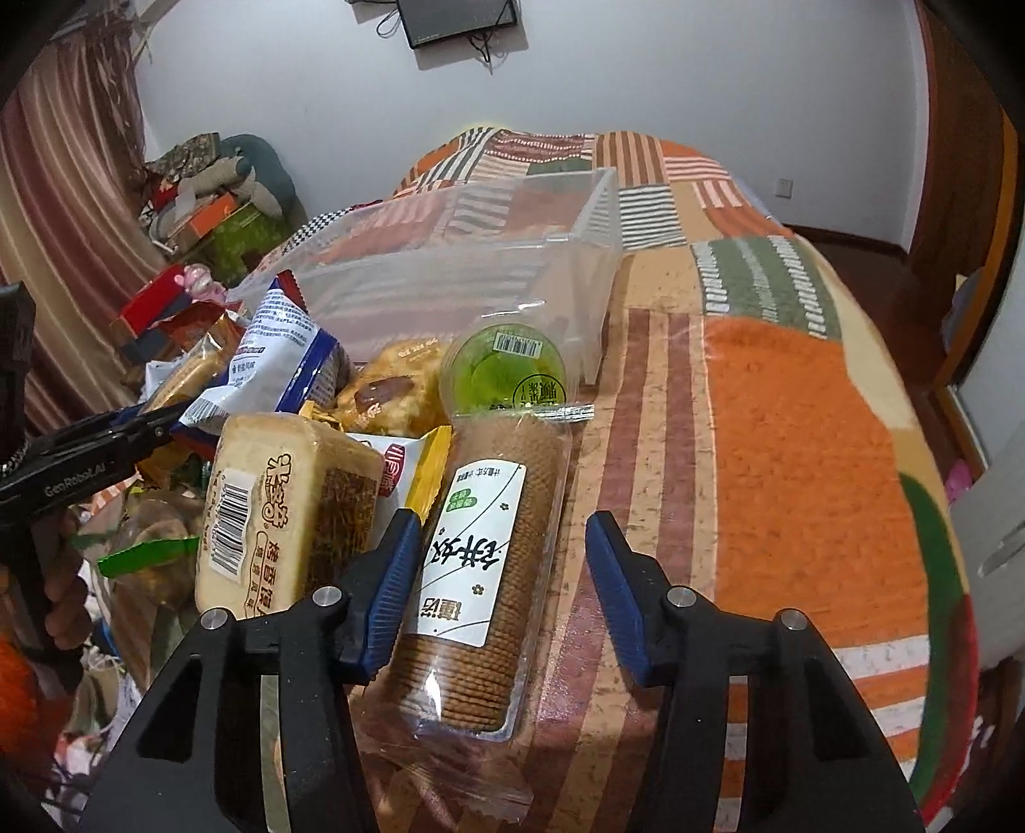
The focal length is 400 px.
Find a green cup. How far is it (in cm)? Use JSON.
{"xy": [505, 368], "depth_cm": 16.2}
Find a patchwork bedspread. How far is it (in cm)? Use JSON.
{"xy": [802, 450], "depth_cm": 13.5}
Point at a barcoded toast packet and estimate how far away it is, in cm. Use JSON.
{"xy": [281, 512], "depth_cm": 9.6}
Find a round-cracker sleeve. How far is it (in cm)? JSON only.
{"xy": [486, 577], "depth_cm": 9.6}
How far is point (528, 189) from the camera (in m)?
0.266
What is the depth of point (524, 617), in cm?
9.7
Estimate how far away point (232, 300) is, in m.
0.906
